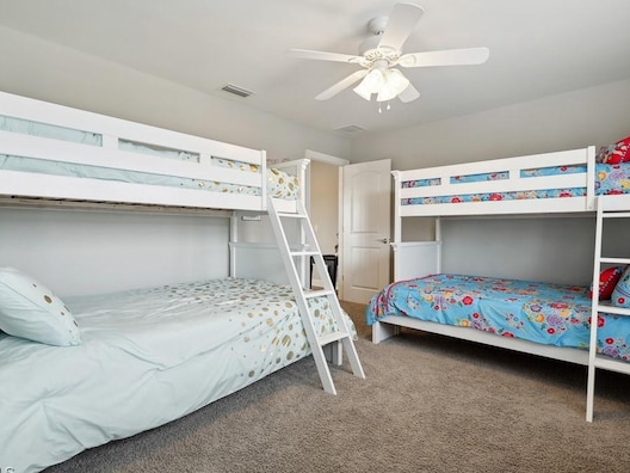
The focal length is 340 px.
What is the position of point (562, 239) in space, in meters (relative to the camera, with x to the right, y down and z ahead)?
(2.38, 0.03, 3.33)

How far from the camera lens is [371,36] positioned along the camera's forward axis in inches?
88.1

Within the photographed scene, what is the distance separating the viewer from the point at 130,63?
276cm

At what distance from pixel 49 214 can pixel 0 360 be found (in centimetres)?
151

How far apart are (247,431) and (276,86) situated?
2760 millimetres

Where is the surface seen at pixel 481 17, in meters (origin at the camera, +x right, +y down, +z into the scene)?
(1.04, -1.36, 2.13)

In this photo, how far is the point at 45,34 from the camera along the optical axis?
2.35 metres

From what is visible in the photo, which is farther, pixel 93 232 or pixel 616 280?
pixel 93 232

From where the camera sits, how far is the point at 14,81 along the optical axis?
2.32m

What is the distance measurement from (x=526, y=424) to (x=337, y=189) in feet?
15.4

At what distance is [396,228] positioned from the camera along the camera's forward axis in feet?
10.7

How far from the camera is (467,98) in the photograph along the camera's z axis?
343 centimetres

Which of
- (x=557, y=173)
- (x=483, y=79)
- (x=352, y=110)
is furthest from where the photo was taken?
(x=352, y=110)

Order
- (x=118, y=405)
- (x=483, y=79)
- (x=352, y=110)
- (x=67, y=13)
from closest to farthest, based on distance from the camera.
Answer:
(x=118, y=405) → (x=67, y=13) → (x=483, y=79) → (x=352, y=110)

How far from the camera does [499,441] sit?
5.52ft

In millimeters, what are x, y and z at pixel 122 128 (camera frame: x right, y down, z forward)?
(-1009, -566, 1794)

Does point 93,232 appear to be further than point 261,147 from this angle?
No

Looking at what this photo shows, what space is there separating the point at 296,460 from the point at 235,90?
3.00 metres

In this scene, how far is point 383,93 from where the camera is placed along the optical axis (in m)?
2.39

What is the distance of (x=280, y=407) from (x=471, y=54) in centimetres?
226

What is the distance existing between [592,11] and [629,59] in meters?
0.96

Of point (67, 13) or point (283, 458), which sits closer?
point (283, 458)

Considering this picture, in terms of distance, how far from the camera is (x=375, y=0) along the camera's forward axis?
197 centimetres
